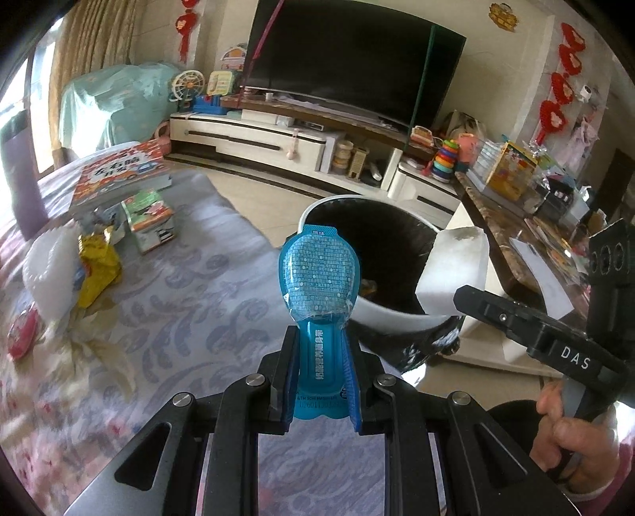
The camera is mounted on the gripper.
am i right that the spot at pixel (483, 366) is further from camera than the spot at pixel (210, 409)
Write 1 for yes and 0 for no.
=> 1
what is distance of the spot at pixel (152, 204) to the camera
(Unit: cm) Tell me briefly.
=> The depth is 21.2 cm.
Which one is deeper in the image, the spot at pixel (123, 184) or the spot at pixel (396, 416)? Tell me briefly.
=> Probably the spot at pixel (123, 184).
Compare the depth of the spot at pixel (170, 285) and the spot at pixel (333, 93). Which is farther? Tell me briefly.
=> the spot at pixel (333, 93)
